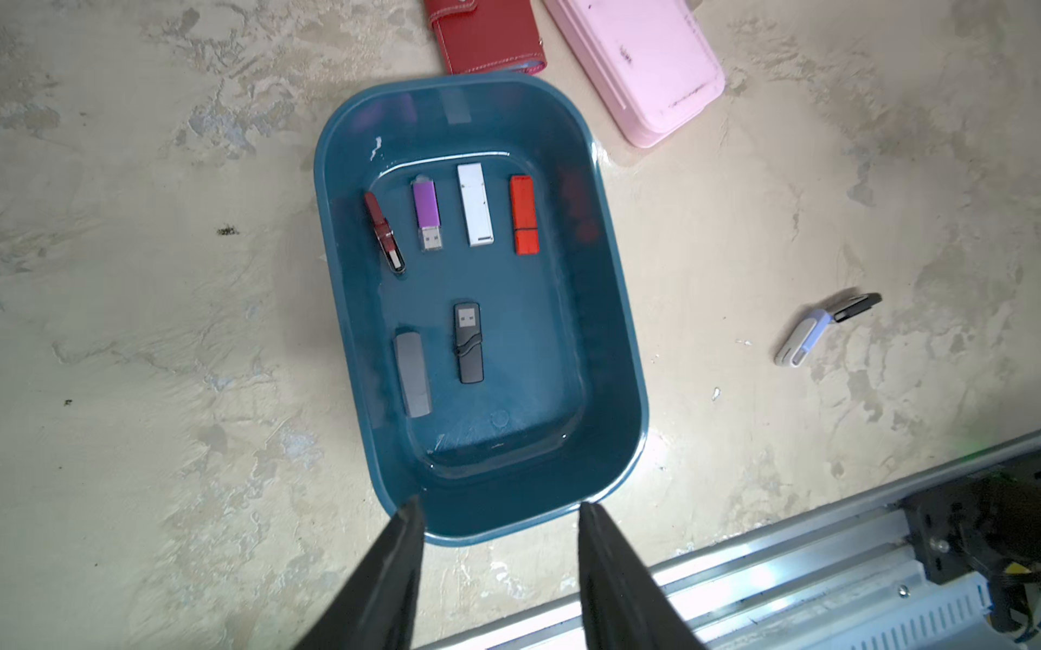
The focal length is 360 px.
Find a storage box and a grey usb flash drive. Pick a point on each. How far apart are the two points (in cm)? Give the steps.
Storage box: at (608, 326), depth ≈ 24.4 cm
Grey usb flash drive: at (413, 375), depth ≈ 25.0 cm
Gap in the image plane ≈ 13.6 cm
Depth gap = 25.0 − 24.4 = 0.6 cm
Straight-line distance = √(gap in the image plane² + depth gap²) = √(13.6² + 0.6²) = 13.6 cm
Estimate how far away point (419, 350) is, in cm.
25.3
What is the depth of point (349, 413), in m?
0.251
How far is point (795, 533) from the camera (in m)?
0.310
